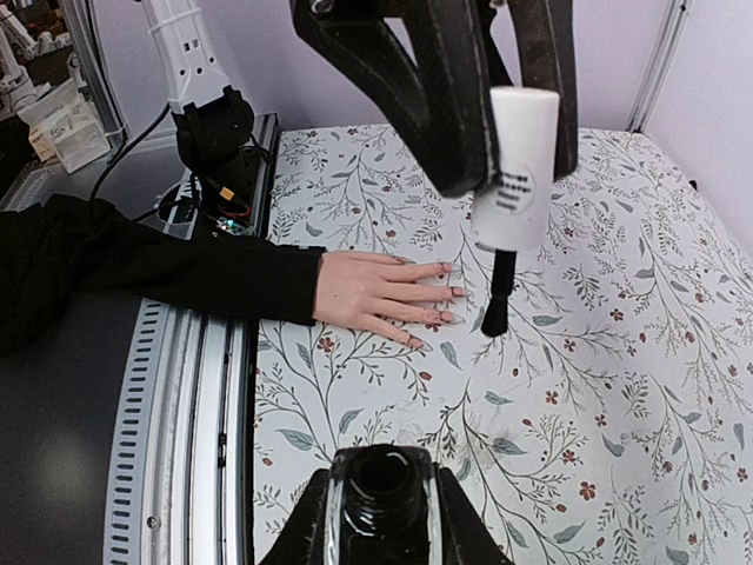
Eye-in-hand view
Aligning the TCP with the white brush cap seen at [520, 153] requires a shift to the right.
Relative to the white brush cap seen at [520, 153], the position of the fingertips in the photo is lower.
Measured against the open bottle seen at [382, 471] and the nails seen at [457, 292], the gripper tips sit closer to the open bottle.
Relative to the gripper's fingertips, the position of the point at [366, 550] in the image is lower.
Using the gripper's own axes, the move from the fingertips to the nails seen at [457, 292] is 78 mm right, 89 mm down and 284 mm forward.
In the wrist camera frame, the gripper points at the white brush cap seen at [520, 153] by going up.
